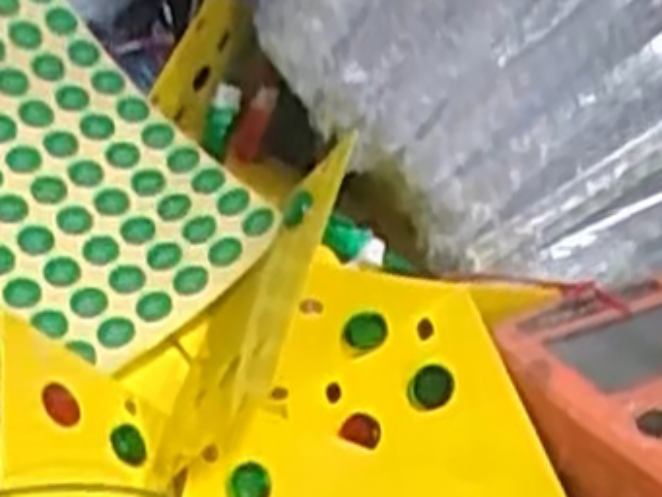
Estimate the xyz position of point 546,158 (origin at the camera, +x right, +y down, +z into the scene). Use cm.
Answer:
(6.2, -2.6, 42.7)

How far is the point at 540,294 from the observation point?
380 millimetres

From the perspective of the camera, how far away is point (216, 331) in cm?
40.7

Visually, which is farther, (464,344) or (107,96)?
(107,96)

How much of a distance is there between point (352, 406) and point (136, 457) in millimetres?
55

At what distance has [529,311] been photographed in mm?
377

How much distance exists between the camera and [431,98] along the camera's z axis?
1.363 feet

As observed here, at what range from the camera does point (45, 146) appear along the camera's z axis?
43.3 cm

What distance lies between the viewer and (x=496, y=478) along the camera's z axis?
33.1cm

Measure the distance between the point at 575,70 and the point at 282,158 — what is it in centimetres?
13.4

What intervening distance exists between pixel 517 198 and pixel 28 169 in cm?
13.7

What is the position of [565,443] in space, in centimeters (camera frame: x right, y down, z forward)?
(5.5, 4.5, 34.3)

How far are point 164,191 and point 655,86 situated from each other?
0.473 feet

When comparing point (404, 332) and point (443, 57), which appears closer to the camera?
point (404, 332)

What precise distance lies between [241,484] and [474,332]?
67 mm

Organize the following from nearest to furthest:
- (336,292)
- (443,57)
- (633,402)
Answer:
(633,402)
(336,292)
(443,57)

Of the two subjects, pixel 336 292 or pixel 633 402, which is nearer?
pixel 633 402

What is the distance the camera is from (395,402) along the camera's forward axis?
1.236 feet

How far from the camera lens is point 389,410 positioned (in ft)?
1.233

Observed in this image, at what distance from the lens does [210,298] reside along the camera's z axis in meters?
0.406

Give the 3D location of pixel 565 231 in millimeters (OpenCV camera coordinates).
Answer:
(69, -5, 437)

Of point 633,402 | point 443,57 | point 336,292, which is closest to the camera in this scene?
point 633,402

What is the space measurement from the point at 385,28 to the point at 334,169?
4.8 cm
